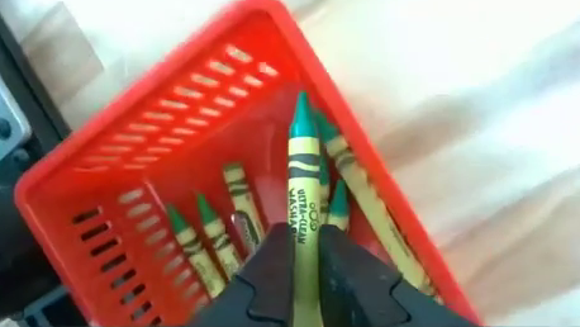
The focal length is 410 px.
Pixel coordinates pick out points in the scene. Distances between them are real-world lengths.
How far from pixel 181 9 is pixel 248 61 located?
0.058 meters

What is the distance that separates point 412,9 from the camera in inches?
5.98

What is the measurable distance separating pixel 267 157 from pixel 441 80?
73 mm

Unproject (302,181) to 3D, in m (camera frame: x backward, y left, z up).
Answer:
(-0.100, -0.003, -0.005)

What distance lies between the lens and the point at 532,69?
0.479 feet

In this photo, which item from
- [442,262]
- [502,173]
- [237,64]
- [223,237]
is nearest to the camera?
[442,262]

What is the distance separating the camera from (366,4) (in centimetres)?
15.5

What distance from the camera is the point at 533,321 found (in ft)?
0.526

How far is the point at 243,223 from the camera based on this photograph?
0.170 m

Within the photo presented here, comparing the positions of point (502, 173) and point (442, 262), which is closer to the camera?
point (442, 262)

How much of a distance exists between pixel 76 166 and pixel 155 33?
0.232 feet

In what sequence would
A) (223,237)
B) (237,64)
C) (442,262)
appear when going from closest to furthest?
(442,262) < (237,64) < (223,237)

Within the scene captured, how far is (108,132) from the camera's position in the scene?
0.128 meters

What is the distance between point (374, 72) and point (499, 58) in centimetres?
4.3

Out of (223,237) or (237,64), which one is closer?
(237,64)

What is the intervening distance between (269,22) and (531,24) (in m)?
0.094

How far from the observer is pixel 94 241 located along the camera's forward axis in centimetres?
15.0

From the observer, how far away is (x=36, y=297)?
16.6cm

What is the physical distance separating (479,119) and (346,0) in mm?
66

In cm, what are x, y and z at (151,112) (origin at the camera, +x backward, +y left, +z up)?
(-13.2, 4.5, 1.7)

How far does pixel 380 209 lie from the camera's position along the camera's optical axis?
0.509ft

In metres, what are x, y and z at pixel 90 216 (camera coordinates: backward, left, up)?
(-0.157, 0.079, -0.021)
